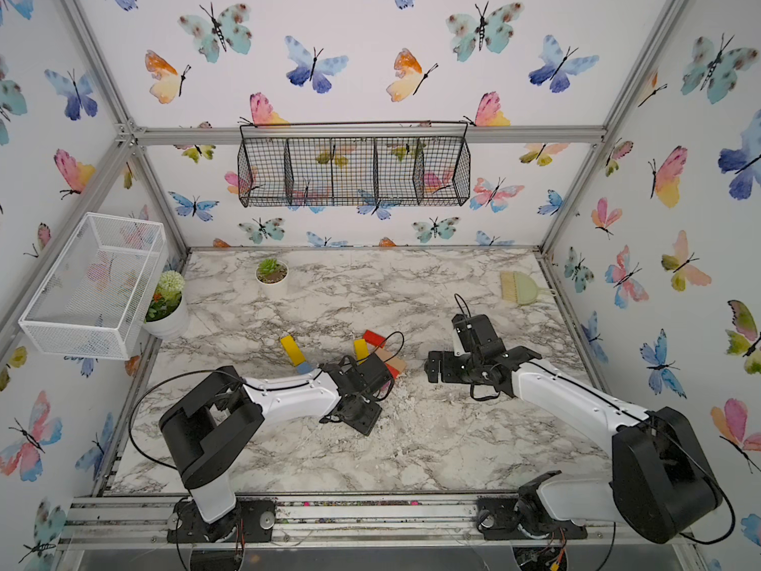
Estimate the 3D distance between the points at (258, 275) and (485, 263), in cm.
69.7
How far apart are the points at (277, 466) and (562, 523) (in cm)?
58.0
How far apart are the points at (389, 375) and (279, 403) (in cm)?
27.0
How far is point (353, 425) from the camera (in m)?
0.79
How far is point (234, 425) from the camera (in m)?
0.45
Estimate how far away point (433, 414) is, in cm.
89.7
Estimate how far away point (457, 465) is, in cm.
82.5
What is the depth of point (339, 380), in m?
0.66
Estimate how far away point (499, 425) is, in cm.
87.9
